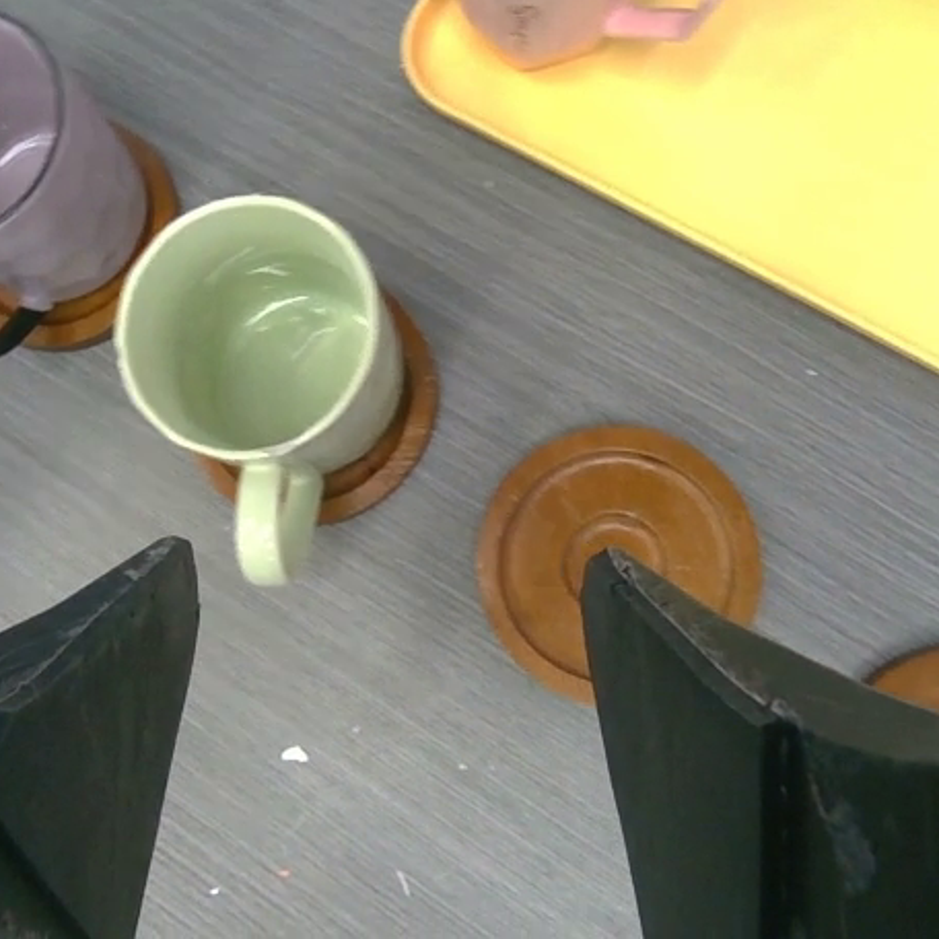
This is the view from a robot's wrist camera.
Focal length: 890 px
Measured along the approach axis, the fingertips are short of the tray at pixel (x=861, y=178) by 24 cm.
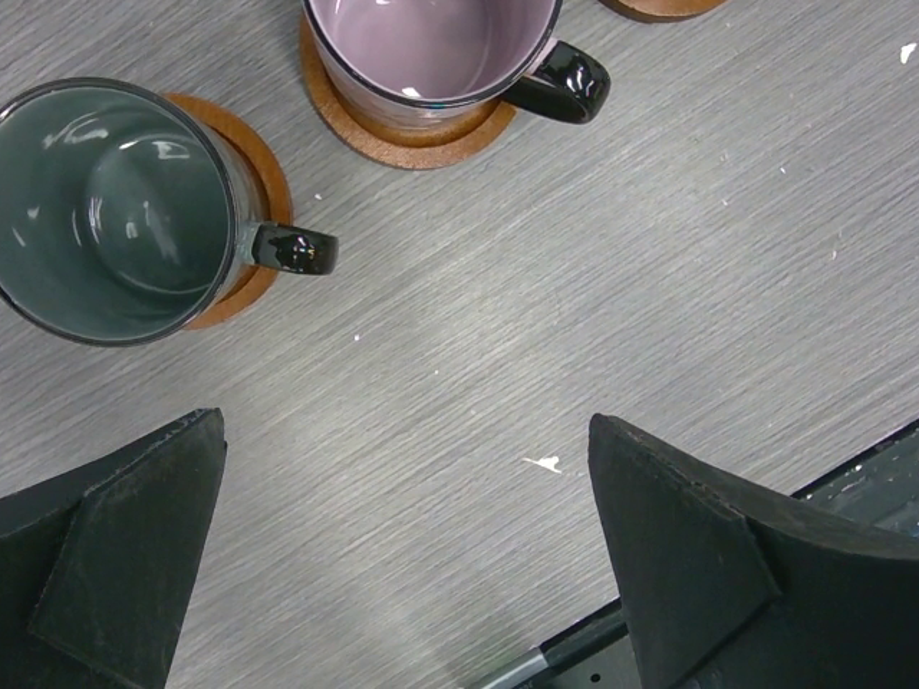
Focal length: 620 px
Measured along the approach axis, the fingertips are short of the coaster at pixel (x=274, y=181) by 17 cm.
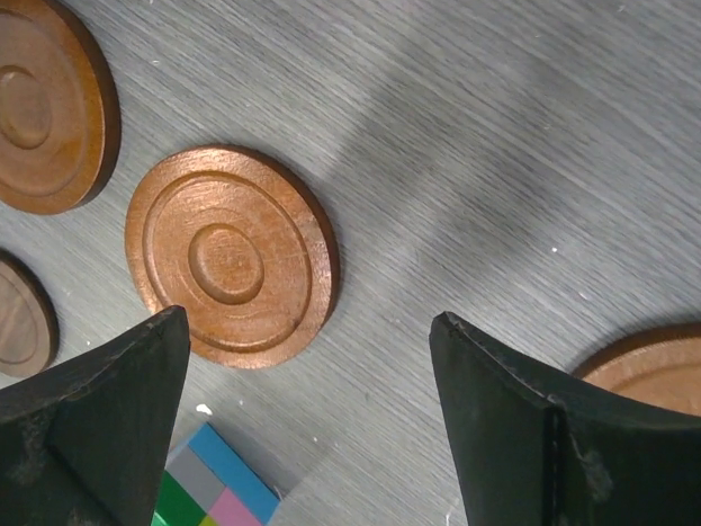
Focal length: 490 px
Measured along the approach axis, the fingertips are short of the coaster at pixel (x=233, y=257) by 7 cm.
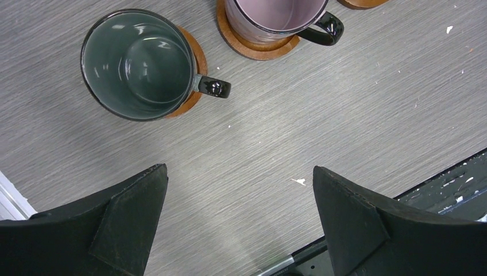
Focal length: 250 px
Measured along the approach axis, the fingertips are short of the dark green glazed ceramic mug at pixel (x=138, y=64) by 16 cm.
